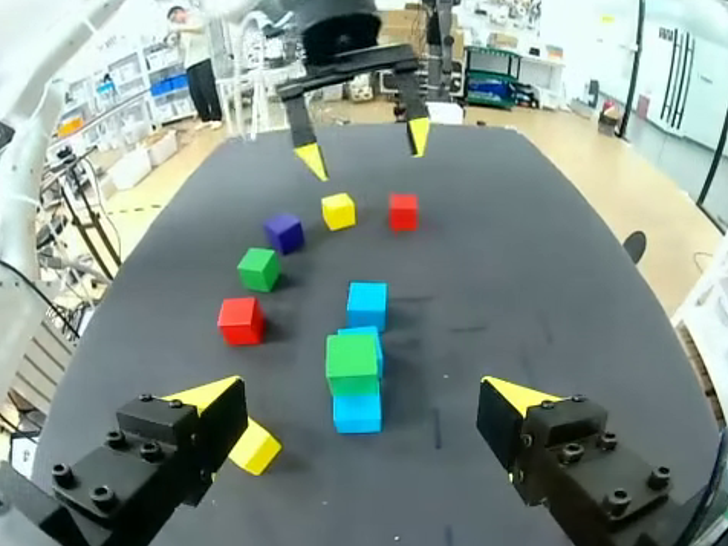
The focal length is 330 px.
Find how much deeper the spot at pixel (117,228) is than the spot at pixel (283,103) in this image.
I'd say 153.7cm.
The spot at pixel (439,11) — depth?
Maybe 168.9cm.
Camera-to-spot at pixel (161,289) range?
Its depth is about 31.6cm.
